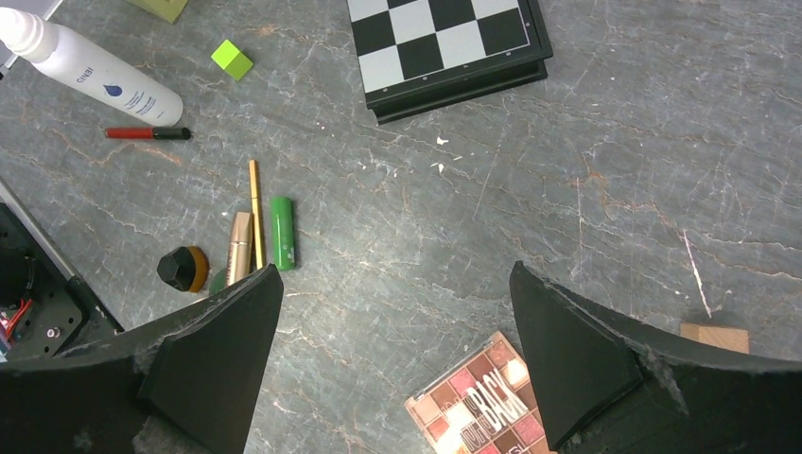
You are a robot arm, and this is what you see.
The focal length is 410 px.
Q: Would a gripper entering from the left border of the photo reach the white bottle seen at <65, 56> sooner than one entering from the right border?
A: yes
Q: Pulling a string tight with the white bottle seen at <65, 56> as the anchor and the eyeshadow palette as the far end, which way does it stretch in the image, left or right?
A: right
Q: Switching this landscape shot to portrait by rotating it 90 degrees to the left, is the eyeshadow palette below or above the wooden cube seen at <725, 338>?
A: below
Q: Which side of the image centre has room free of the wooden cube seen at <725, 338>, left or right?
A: left
